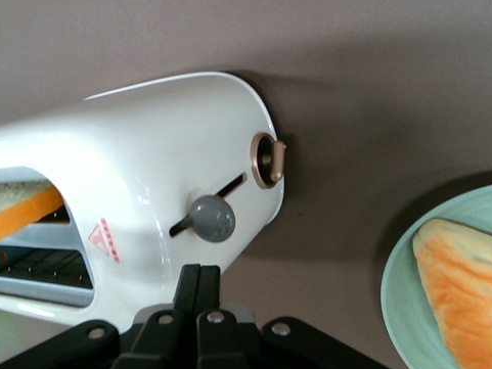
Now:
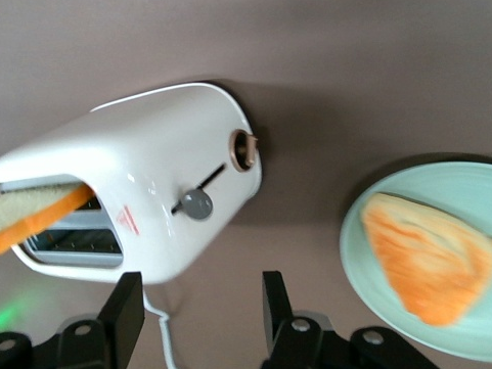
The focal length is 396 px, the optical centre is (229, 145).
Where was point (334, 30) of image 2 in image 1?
[393, 8]
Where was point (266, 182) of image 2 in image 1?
[288, 206]
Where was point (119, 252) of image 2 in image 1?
[88, 286]
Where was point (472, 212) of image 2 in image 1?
out of view
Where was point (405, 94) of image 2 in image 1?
[483, 93]
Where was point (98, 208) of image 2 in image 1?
[66, 219]
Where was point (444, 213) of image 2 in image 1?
out of view
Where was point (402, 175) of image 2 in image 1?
[474, 199]
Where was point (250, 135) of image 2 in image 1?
[277, 141]
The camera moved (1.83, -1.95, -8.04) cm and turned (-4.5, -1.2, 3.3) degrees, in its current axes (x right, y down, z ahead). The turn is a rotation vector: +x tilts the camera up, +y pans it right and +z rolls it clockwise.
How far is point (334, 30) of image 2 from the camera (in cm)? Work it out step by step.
In image 1: (393, 8)
Lens distortion: small
Without the rotation = (393, 8) rotated by (4.5, 1.2, -3.3) degrees = (399, -39)
Parallax in y = -39 − 30 = -69 px
Pixels from centre = -39 − 145 = -184 px
Depth = (focal length × move down − pixels from centre × move ahead) ÷ parallax = (396 × (-1.95) − (-184) × (-8.04)) ÷ (-69) = (-772.2 − 1479.36) ÷ (-69) = -2251.56 ÷ (-69) = 32.6 cm
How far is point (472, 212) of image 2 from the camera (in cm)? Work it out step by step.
In image 1: out of view, so can't triangulate
Depth by eye ≈ 31.9 cm
